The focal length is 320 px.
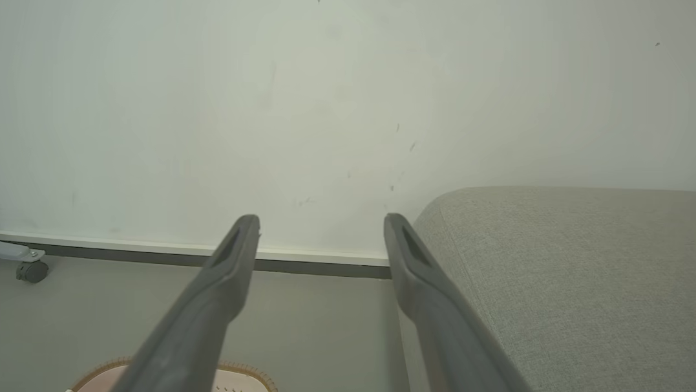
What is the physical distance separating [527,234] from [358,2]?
417 millimetres

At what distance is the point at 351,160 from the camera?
0.62 metres

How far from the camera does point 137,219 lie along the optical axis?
2.367ft

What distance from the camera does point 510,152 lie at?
0.59 meters

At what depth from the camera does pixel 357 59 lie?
54.2 cm

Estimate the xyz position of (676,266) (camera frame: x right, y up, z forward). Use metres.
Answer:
(0.321, -0.069, 0.300)

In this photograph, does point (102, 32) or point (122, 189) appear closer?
point (102, 32)

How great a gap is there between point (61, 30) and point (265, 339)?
27.32 inches

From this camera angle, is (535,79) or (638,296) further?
(535,79)

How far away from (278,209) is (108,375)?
404 mm

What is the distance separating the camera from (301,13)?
1.695 feet

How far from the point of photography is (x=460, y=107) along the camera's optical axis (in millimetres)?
563

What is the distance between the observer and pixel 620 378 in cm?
21.3

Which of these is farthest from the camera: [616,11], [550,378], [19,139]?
[19,139]

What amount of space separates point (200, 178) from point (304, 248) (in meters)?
0.28

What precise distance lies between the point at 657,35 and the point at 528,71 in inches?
7.53

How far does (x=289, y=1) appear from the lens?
510 mm

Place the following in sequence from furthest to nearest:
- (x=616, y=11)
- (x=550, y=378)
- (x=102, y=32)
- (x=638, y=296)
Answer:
(x=102, y=32) → (x=616, y=11) → (x=638, y=296) → (x=550, y=378)

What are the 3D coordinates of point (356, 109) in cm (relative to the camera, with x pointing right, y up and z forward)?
(1.6, 15.5, 57.9)

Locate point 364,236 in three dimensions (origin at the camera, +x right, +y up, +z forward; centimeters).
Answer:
(3.9, -9.0, 69.6)

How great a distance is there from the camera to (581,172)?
1.962ft

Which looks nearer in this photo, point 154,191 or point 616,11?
point 616,11

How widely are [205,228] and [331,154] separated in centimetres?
35.1
